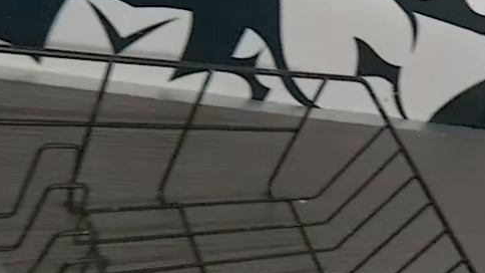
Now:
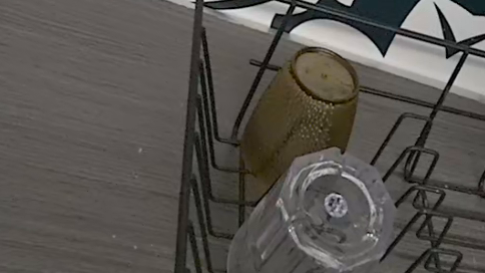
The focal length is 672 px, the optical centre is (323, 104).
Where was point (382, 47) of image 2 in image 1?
[31, 55]
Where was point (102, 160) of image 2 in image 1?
out of view
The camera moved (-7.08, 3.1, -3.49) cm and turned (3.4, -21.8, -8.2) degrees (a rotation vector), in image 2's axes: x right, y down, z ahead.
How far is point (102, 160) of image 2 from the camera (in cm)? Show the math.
Same point in image 1: out of view, so can't triangulate
Depth ≈ 46.6 cm
